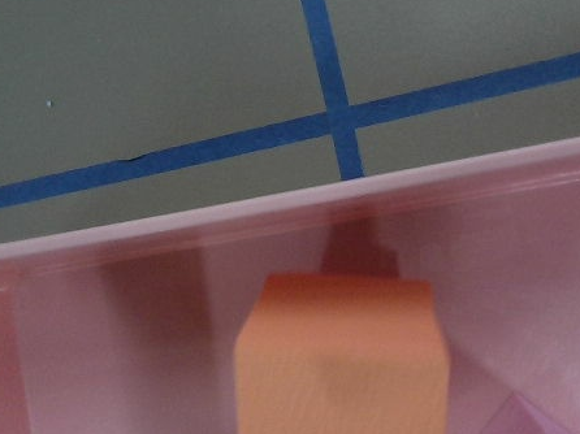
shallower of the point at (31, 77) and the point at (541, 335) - The point at (541, 335).
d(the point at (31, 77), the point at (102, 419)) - 6.4 inches.
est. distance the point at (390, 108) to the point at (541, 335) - 4.4 inches.
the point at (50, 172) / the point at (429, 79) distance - 7.0 inches.
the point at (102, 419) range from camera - 10.8 inches.
